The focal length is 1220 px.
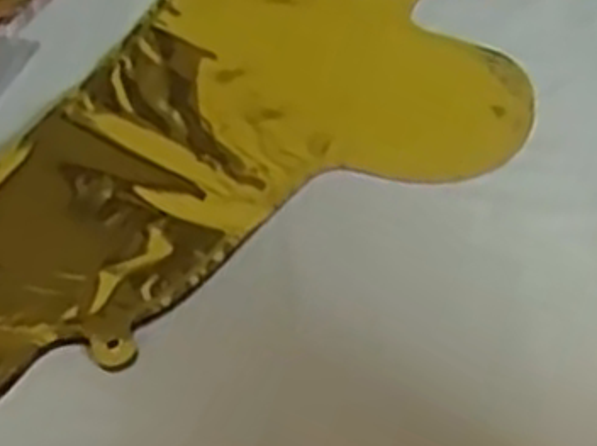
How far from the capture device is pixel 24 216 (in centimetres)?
48.5

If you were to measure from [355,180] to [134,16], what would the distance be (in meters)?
0.176

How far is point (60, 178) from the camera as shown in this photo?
498 millimetres

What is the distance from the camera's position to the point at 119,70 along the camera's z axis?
573mm

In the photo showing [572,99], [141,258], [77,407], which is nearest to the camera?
[77,407]

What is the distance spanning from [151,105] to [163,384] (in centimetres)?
16.0

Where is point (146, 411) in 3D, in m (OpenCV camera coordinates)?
(-0.053, 0.065, 0.424)

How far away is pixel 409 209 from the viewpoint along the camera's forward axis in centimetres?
48.6

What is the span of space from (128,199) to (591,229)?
0.184 meters

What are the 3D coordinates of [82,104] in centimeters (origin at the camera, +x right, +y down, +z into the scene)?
(-9.7, -5.3, 54.9)

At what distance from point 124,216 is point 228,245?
44 millimetres

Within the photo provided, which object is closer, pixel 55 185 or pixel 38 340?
pixel 38 340

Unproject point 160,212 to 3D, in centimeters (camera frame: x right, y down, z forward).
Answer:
(-5.5, -0.4, 48.7)

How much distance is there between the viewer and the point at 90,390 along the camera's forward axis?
43.2 centimetres

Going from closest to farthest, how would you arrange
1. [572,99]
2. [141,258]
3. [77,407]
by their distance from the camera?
[77,407] → [141,258] → [572,99]

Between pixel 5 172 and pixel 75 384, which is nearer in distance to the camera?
pixel 75 384

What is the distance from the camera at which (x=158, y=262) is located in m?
0.471

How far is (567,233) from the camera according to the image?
47.3cm

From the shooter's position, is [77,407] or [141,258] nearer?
[77,407]

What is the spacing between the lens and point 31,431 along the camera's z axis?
420mm

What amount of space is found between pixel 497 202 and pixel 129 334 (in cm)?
15.6

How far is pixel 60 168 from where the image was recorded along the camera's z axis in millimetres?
503

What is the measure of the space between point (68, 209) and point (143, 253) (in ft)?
0.125
